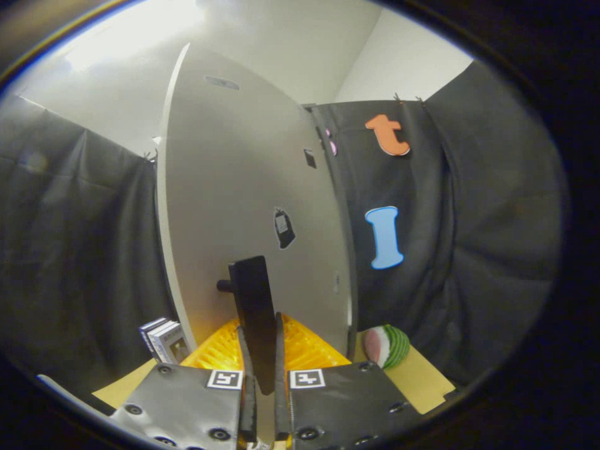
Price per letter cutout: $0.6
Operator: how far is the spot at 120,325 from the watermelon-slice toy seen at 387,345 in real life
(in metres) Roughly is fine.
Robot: 1.03m
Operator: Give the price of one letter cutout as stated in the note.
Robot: One letter cutout costs $0.6.
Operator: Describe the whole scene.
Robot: A wide-angle fisheye view shows a two-fingered gripper in front of a tall grey panel with a dark handle-like piece. Black curtains hang on both sides, with orange and blue letter-shaped cutouts on the right one. A green and pink watermelon-like object sits at the lower right, and a bright light shines from the ceiling.
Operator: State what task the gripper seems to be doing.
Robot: Gripping a dark handle on a grey panel
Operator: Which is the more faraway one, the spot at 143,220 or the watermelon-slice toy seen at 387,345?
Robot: the spot at 143,220
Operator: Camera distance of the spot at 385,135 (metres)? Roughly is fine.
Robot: 0.91m
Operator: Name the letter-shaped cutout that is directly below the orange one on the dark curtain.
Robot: The blue letter-shaped cutout
